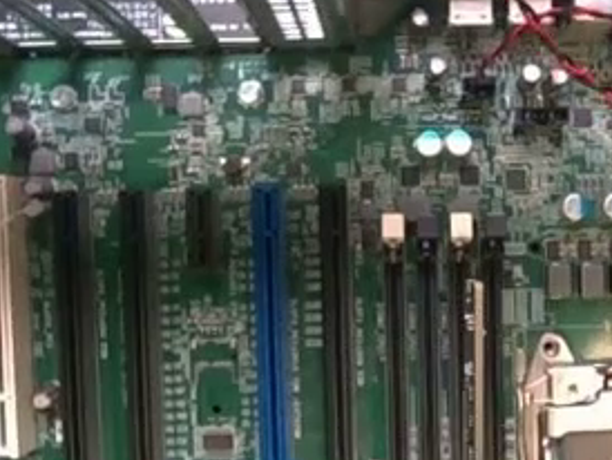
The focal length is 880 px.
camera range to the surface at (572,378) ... 0.269 metres.
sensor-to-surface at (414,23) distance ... 0.274 metres.
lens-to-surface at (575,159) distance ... 0.276 metres.
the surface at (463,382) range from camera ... 0.275 metres.
